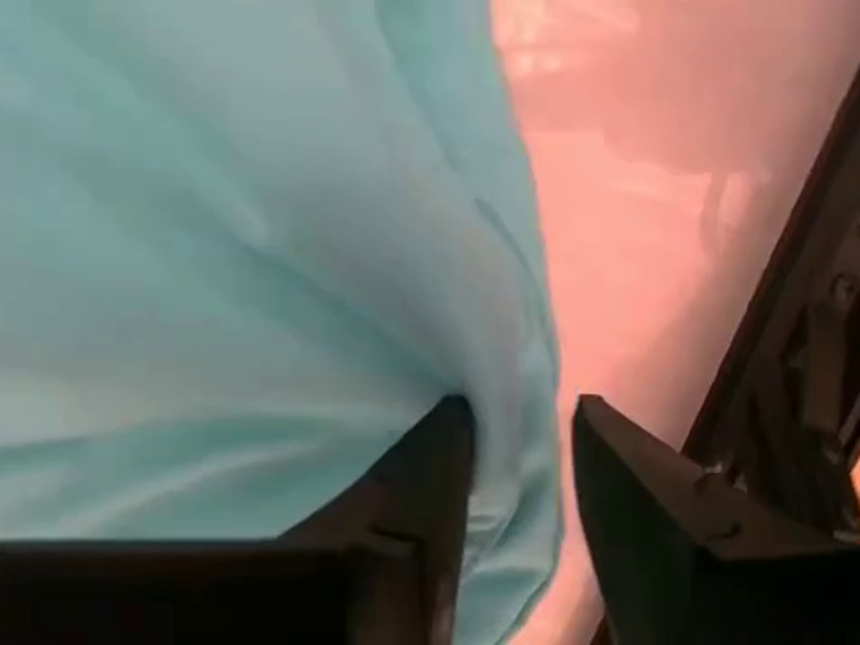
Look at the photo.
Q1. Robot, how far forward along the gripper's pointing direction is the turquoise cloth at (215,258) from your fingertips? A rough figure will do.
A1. about 2 cm

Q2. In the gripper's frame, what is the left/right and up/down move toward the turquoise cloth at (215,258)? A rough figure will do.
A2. left: 6 cm, then up: 3 cm

